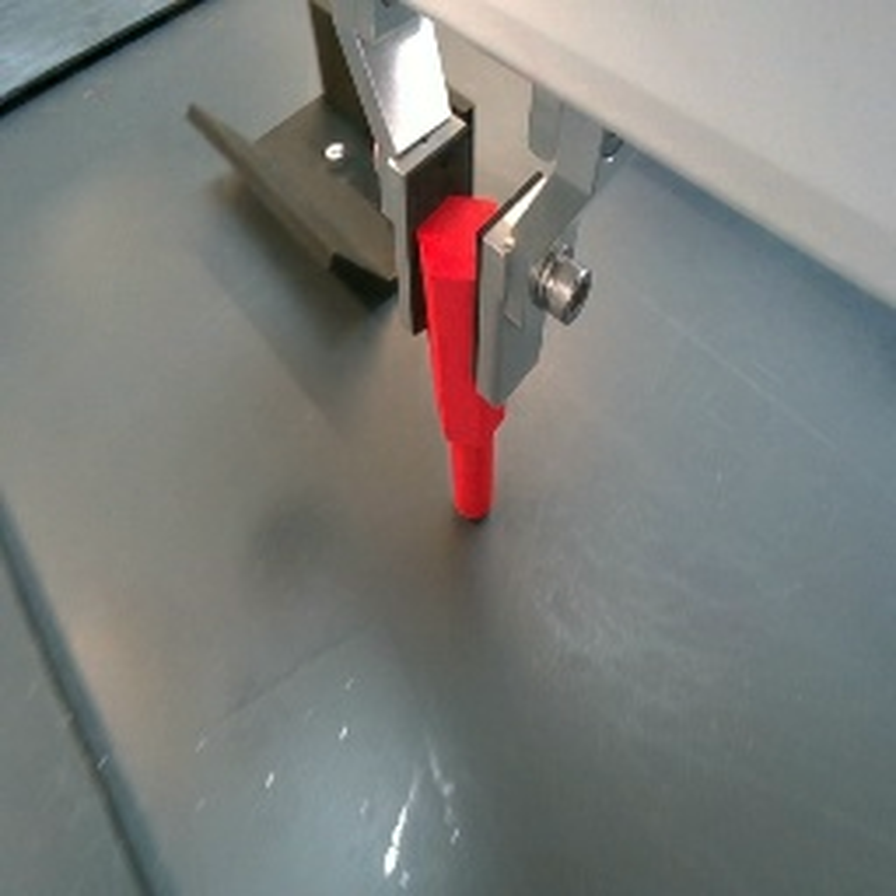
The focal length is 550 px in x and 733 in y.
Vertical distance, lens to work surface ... 19.0 cm
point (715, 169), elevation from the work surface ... 14.6 cm
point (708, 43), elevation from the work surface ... 15.6 cm
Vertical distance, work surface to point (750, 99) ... 15.4 cm
